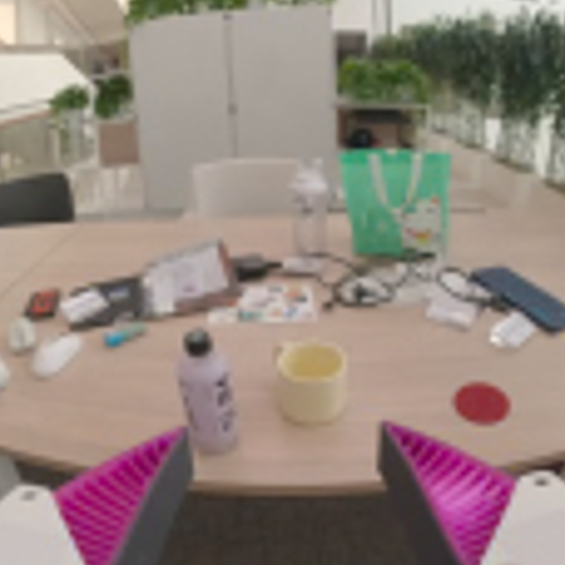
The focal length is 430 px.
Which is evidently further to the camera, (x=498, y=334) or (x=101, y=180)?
(x=101, y=180)

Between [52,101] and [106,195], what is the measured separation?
40.18 inches

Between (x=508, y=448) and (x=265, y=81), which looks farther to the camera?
(x=265, y=81)

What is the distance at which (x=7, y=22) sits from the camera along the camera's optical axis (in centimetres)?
417.4

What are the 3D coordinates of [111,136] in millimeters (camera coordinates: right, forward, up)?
(-1460, 3338, 1232)

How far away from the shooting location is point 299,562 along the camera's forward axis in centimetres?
135.2

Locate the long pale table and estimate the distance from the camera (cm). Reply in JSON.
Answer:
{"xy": [473, 384], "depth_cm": 64.6}

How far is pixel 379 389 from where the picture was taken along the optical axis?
2.150ft

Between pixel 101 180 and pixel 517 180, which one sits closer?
pixel 517 180

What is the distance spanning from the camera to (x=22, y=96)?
4.269 metres

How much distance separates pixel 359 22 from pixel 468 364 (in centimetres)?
820.7

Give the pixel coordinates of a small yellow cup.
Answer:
(314,374)

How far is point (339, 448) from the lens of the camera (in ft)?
1.812

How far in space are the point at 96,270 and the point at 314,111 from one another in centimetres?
266.5

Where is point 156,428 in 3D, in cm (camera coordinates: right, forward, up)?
(-18.4, 59.0, -21.5)

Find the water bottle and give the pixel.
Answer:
(210,394)

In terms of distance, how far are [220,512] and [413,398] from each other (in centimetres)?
129.2

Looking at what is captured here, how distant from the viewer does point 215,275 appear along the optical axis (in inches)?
39.05

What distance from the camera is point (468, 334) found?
0.771m

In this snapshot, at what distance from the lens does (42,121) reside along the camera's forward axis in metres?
4.751
